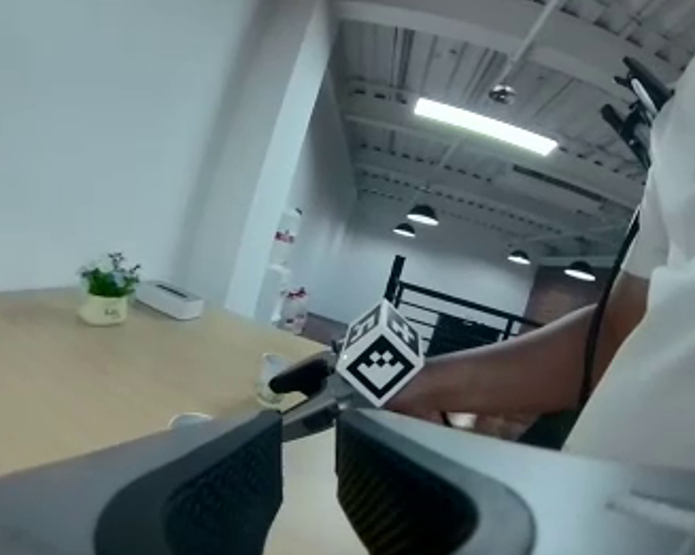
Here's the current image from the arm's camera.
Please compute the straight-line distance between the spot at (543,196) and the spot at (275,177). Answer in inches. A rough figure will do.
173 inches
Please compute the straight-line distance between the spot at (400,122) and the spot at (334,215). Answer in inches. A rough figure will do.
62 inches
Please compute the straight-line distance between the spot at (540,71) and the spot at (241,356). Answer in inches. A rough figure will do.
125 inches
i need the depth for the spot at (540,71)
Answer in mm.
2314 millimeters
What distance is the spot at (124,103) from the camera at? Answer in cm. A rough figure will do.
80 centimeters
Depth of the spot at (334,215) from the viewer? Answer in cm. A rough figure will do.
453 centimeters
